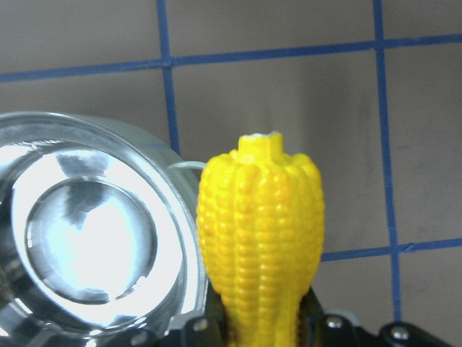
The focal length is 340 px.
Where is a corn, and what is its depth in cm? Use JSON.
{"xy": [260, 206], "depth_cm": 11.9}
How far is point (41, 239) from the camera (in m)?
0.335
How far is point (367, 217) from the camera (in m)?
0.391
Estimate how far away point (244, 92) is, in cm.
37.5
